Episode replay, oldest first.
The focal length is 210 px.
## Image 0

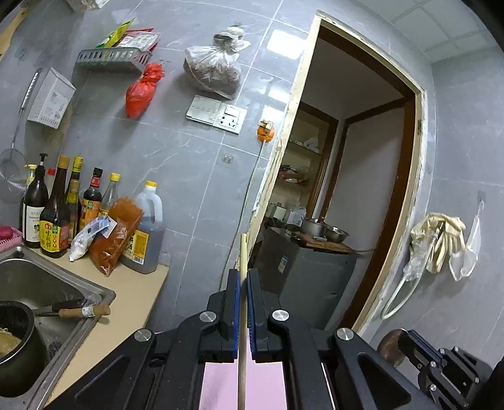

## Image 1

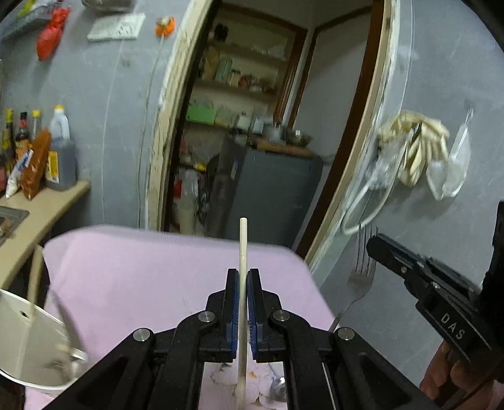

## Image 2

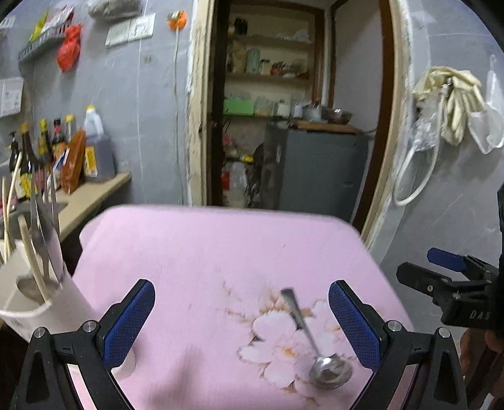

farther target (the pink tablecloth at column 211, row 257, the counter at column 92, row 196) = counter
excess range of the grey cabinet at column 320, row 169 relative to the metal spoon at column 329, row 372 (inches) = 35.0
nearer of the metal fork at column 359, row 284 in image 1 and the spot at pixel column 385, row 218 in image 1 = metal fork at column 359, row 284 in image 1
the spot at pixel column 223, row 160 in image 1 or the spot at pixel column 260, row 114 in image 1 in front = spot at pixel column 223, row 160 in image 1
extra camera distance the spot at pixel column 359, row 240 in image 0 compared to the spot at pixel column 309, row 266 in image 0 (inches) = 7.0
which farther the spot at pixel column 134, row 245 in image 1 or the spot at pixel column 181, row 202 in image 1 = spot at pixel column 181, row 202 in image 1
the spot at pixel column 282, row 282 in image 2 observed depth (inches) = 10.8
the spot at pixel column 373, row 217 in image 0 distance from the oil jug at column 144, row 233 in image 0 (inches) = 51.7
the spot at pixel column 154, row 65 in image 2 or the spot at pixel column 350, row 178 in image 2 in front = spot at pixel column 154, row 65 in image 2
